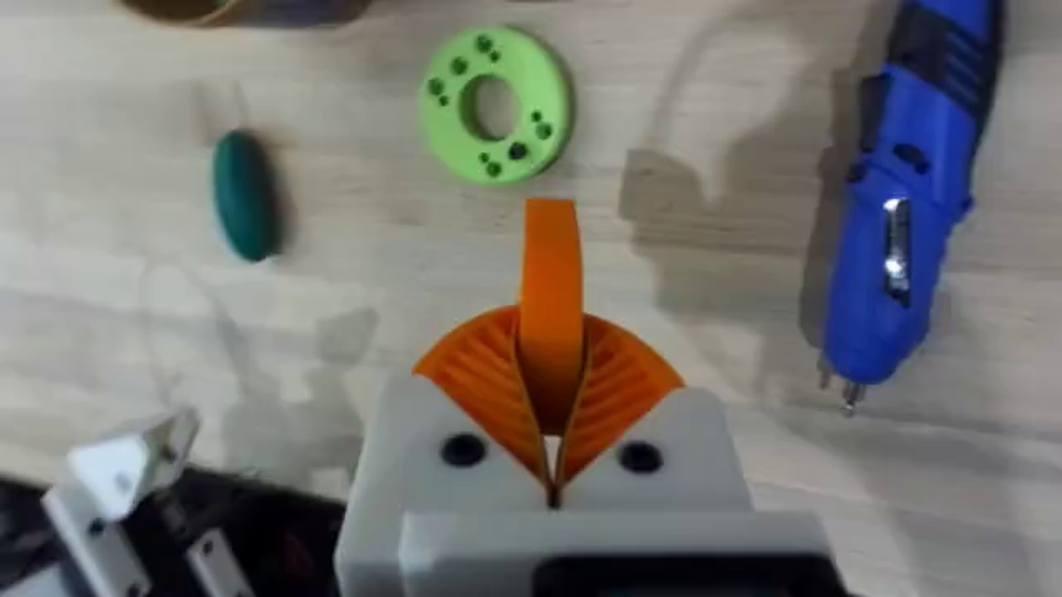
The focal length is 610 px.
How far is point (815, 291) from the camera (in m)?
0.34
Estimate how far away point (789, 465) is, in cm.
37.4
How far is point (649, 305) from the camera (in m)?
0.37
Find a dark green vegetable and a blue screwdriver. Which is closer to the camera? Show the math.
Dark green vegetable: pixel (244, 184), depth ~ 40.5 cm
Blue screwdriver: pixel (926, 98), depth ~ 26.8 cm
Depths: 26.8 < 40.5
Closer to the camera: blue screwdriver
